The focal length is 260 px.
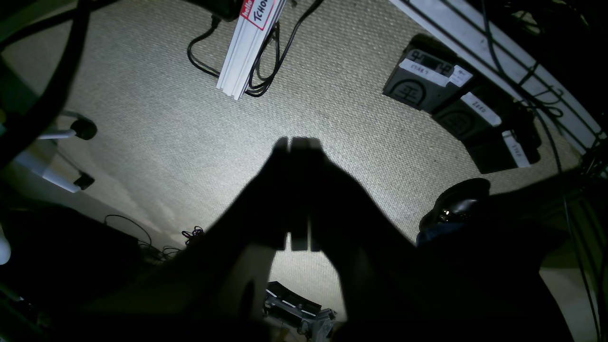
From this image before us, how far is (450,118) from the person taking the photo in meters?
0.480

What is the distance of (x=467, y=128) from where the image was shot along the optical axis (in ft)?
1.579
